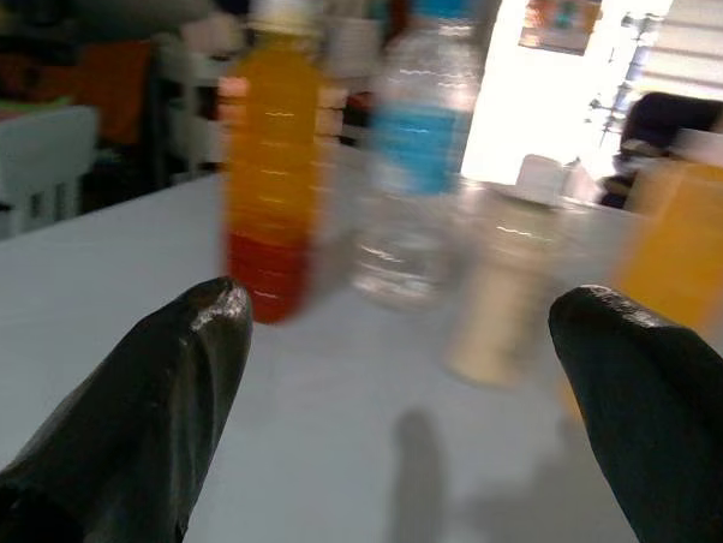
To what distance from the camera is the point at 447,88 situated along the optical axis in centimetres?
29.0

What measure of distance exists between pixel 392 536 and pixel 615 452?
0.140 m

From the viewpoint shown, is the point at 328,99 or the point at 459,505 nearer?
the point at 459,505

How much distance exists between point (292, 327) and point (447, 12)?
0.212 m

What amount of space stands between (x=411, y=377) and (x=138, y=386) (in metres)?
0.234

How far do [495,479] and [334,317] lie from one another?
151mm

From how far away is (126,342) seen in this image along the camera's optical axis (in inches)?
2.89

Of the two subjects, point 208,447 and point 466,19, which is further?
point 466,19

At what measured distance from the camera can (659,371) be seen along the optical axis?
69 mm

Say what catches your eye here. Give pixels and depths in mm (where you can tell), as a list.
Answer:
- orange carton (685, 248)
- orange bottle (270, 156): 276 mm
- clear water bottle (414, 144)
- small pale bottle (501, 278): 244 mm

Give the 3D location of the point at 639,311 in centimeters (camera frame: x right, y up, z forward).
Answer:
(4.7, -0.7, 8.2)

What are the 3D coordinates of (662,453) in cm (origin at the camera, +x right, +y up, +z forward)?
(4.2, -2.6, 6.8)

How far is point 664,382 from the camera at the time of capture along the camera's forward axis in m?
0.068

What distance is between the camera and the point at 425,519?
20.1 cm

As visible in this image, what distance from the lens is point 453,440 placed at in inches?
9.49

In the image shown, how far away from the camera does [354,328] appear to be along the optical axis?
32.4 centimetres

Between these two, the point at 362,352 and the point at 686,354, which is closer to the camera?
the point at 686,354

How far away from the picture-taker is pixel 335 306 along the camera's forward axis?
0.347 meters
